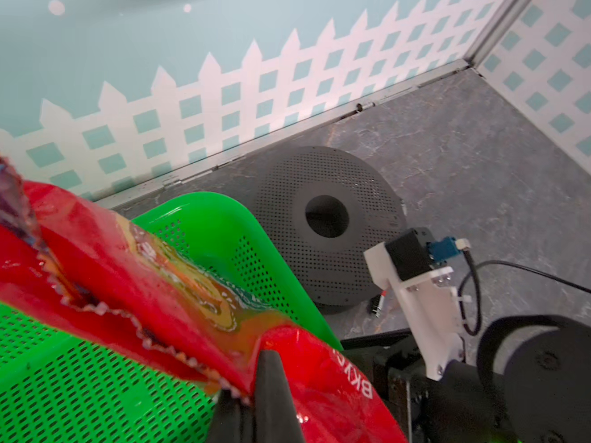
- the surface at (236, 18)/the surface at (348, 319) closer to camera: the surface at (236, 18)
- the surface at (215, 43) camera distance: 32.5 centimeters
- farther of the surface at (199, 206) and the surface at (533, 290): the surface at (533, 290)
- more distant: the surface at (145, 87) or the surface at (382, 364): the surface at (145, 87)
